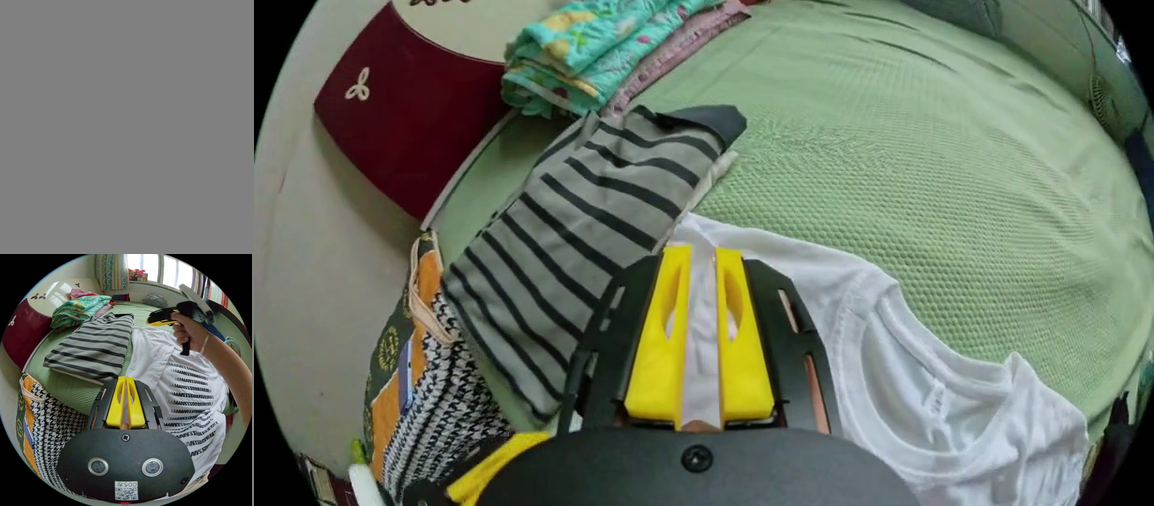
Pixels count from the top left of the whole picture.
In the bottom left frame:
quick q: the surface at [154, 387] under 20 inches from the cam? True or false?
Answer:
True
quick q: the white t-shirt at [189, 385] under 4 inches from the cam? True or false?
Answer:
False
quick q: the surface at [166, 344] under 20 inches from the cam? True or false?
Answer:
True
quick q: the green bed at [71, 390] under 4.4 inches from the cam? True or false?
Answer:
False
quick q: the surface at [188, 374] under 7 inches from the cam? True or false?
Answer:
False
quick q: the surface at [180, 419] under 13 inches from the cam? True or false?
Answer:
True
